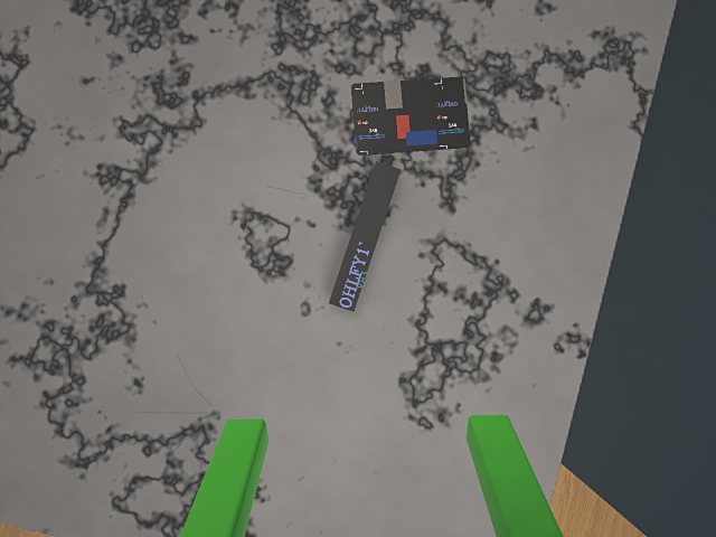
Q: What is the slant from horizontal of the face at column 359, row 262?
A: 0°
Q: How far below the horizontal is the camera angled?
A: 88°
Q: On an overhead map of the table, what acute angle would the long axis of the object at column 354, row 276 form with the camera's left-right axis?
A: 72°
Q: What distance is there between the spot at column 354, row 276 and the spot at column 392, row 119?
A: 12cm
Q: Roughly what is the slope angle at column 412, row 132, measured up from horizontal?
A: 0°
